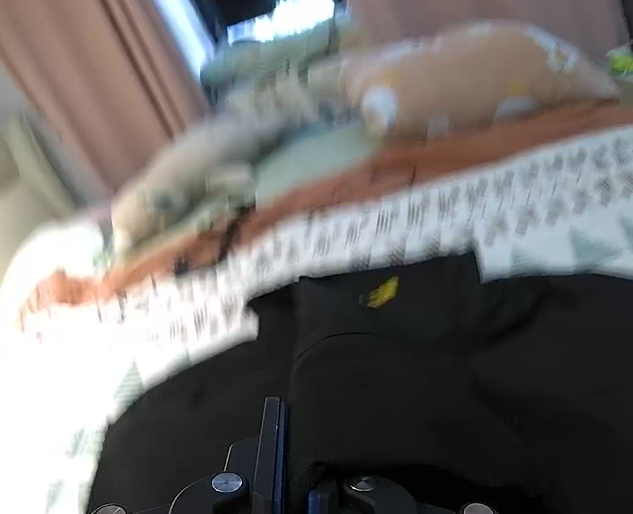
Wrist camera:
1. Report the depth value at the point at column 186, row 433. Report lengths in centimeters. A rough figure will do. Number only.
32
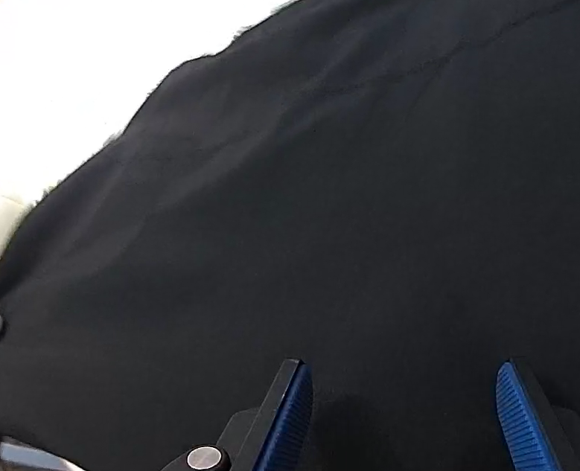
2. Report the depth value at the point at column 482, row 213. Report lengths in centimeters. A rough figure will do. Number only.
14
